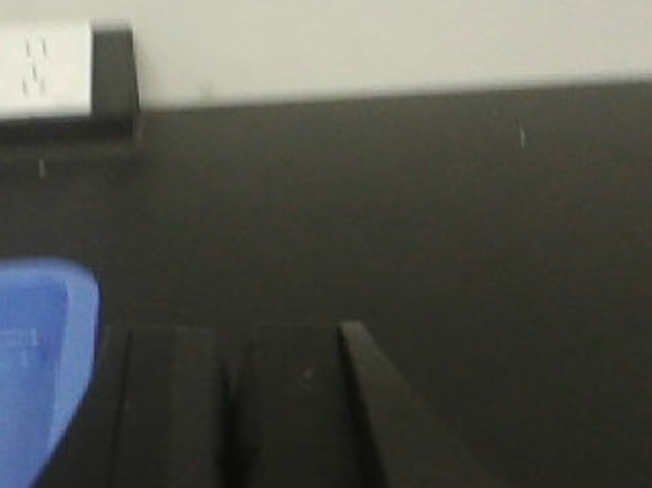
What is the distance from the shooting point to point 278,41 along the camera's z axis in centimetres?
81.4

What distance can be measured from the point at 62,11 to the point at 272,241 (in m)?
0.313

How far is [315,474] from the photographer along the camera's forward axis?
0.309 ft

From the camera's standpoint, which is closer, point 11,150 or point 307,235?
point 307,235

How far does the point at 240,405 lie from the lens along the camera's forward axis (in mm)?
102

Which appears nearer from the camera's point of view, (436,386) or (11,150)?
(436,386)

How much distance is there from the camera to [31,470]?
414 mm

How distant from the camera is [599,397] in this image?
1.515 ft

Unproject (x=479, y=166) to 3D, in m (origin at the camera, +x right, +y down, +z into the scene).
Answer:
(0.103, -0.052, 0.692)

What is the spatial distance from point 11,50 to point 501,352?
1.521 ft

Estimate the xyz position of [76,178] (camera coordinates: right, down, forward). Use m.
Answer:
(-0.171, -0.044, 0.689)

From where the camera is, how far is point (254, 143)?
74.1 cm

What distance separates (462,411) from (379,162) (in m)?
0.281

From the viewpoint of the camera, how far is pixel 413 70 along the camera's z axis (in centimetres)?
83.8

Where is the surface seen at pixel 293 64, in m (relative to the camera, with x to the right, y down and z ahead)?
(-0.026, -0.147, 0.823)

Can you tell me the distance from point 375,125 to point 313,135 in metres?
0.049

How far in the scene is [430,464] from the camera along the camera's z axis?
0.090 meters

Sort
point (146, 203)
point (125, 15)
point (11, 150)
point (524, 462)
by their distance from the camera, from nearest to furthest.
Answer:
point (524, 462), point (146, 203), point (11, 150), point (125, 15)

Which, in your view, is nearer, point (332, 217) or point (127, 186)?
point (332, 217)

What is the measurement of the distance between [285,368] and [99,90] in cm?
67.2

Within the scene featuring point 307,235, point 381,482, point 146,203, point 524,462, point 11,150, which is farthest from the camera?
point 11,150

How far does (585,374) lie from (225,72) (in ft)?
1.445

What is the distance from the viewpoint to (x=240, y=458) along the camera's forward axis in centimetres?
9.6
